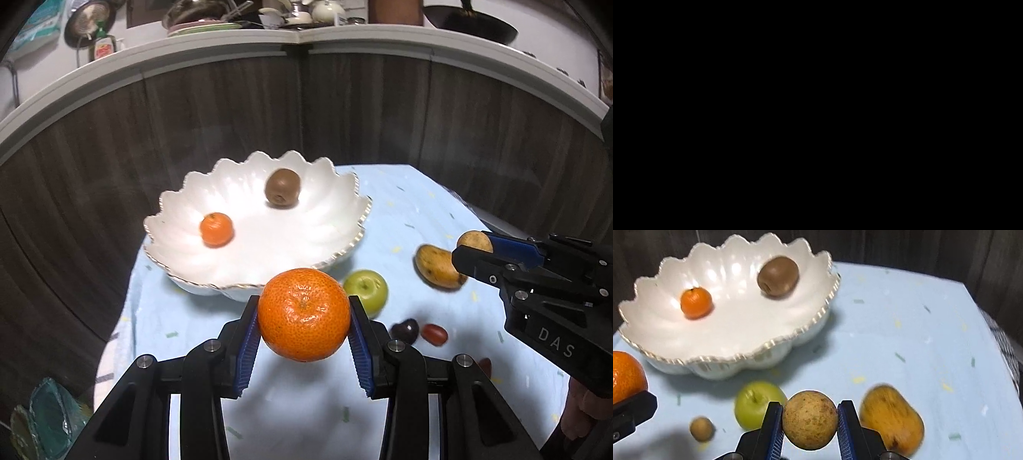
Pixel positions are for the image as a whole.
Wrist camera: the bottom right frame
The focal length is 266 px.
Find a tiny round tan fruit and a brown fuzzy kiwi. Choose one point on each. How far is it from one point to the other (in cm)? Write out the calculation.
Tiny round tan fruit: at (702, 428), depth ≈ 21.7 cm
Brown fuzzy kiwi: at (778, 275), depth ≈ 35.3 cm
Offset across the image ≈ 17.6 cm
Depth offset = 35.3 − 21.7 = 13.6 cm
Distance = √(offset across the image² + depth offset²) = √(17.6² + 13.6²) = 22.2 cm
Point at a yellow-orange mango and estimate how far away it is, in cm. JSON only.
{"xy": [891, 423], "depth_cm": 19.5}
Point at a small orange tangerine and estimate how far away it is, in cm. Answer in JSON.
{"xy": [696, 302], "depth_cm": 33.3}
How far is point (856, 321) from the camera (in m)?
0.345
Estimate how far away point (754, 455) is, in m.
0.078
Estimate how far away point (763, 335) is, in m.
0.322
